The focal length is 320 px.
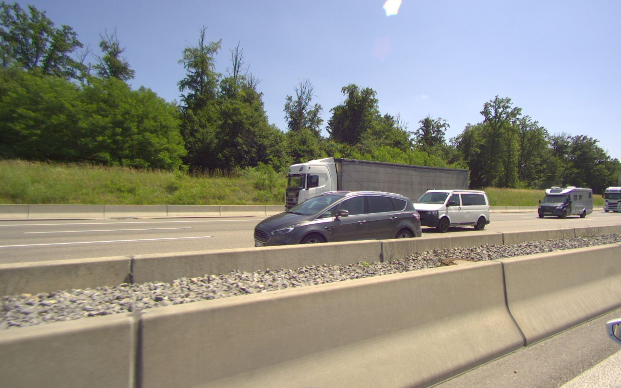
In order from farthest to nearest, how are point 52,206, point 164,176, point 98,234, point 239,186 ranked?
1. point 239,186
2. point 164,176
3. point 52,206
4. point 98,234

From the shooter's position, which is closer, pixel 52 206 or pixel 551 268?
pixel 551 268

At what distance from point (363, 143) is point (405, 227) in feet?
183

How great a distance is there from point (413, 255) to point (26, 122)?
3695 centimetres

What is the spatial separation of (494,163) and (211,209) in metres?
73.7

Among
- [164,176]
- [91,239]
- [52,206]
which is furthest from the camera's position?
[164,176]

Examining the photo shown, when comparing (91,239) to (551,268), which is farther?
(91,239)

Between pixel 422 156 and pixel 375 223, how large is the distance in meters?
49.5

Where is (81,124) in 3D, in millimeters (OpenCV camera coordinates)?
(-21750, -6439, 29943)

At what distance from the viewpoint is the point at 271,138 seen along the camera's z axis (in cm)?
4897

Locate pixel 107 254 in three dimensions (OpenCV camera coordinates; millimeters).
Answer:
(-4765, 1305, 7375)

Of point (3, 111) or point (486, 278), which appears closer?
point (486, 278)

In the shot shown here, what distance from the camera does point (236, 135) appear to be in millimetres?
43365

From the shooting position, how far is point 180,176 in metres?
28.0

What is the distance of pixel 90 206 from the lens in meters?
19.1

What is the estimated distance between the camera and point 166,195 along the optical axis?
82.4 feet

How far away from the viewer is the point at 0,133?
32.3 m

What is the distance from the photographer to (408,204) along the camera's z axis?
914 cm

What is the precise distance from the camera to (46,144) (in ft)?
95.9

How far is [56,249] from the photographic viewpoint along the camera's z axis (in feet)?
26.7

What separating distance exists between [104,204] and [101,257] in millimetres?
14761

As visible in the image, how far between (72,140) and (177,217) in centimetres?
2004

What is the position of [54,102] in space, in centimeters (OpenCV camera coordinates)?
(-2486, -869, 3066)
